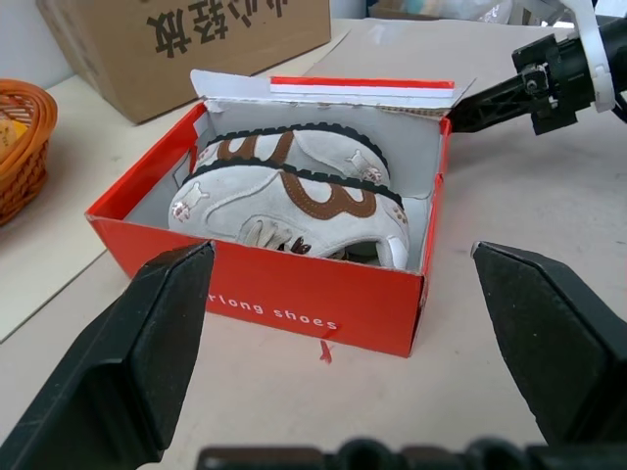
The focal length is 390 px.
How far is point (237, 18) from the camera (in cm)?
49.5
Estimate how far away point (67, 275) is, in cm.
30.7
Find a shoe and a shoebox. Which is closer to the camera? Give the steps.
Shoe: at (256, 203), depth: about 24.5 cm
Shoebox: at (362, 305), depth: about 20.8 cm
Comparison: 20.8 < 24.5
Closer: shoebox
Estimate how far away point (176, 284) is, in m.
0.076
